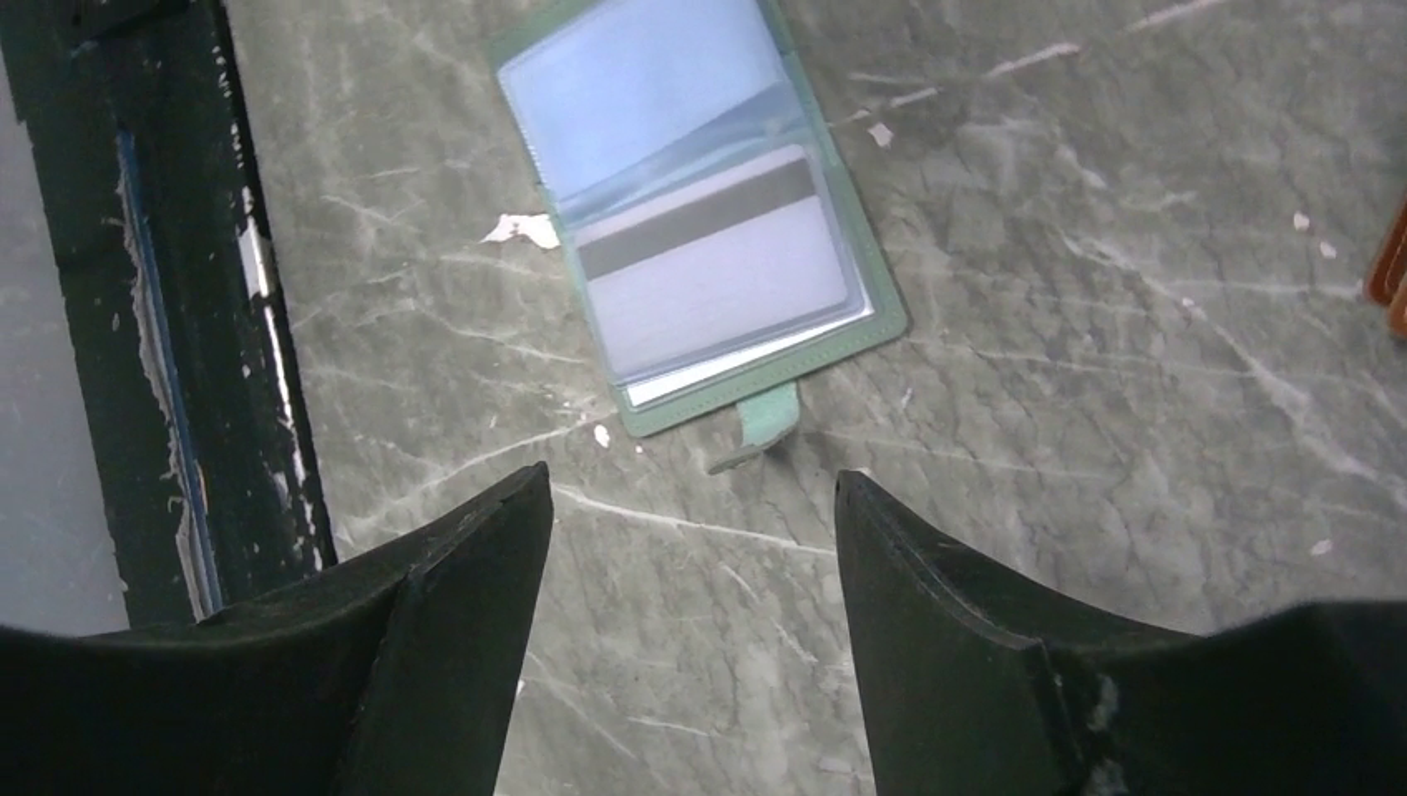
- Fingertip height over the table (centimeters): 10.2
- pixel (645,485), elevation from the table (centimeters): 0.0
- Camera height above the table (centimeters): 24.3
